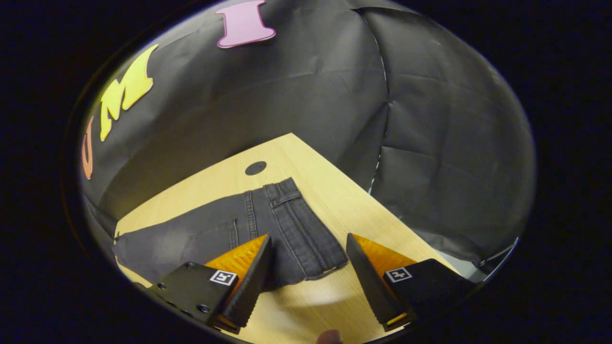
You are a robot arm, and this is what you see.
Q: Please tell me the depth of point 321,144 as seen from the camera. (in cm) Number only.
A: 48.5
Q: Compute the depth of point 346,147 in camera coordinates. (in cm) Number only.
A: 50.7
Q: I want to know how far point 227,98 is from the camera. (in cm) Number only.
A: 30.9
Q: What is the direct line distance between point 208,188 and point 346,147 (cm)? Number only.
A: 44.3
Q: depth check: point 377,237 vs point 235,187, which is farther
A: point 235,187
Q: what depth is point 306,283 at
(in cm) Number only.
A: 11.1
